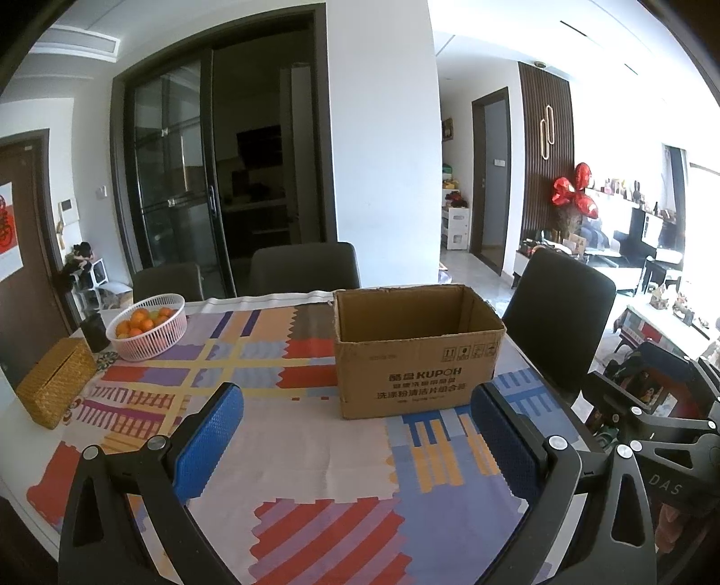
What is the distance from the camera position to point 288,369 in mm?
522

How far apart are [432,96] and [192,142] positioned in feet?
4.802

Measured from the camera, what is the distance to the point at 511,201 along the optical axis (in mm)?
2365

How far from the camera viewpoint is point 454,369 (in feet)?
1.187

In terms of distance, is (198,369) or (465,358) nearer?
(465,358)

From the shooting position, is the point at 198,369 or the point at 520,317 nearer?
the point at 198,369

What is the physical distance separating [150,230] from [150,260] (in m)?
0.228

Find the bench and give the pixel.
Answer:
[288, 432]

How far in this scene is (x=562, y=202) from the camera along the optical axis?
6.500ft

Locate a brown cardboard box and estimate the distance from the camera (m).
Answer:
[416, 356], 0.345 m

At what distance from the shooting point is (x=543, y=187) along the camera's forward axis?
2045 mm

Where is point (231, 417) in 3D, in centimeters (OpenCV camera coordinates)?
(-5.1, 4.5, 9.7)

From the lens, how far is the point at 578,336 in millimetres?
628

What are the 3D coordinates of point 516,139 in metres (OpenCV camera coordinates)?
(1.560, -1.627, 2.004)

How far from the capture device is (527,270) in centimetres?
84.7

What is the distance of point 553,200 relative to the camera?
2.038 metres

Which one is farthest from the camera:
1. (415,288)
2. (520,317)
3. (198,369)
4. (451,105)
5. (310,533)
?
(451,105)

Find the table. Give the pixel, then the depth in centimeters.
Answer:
(315,450), 35.5 centimeters

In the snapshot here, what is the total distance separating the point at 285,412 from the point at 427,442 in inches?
9.05

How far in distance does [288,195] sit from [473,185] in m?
2.701
